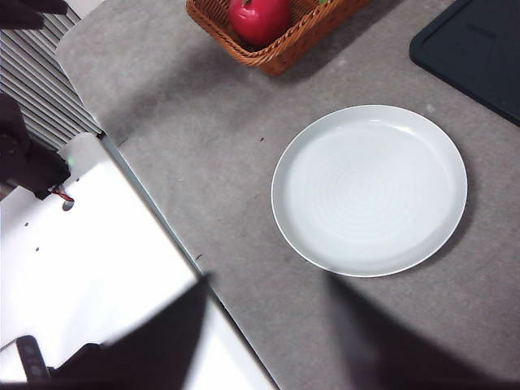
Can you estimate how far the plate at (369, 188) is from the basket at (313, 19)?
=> 7.9 inches.
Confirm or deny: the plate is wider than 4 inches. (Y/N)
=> Y.
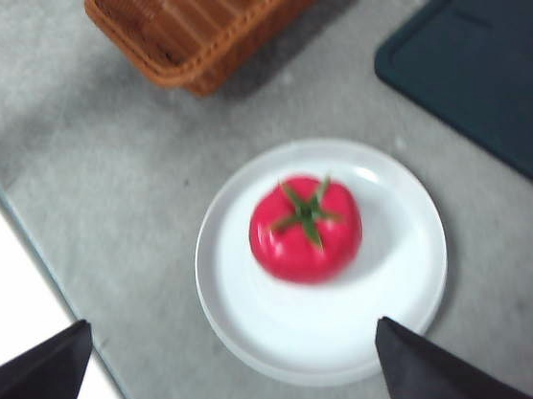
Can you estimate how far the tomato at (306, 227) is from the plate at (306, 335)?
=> 3.3 inches.
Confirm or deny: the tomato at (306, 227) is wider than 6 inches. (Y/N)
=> N.
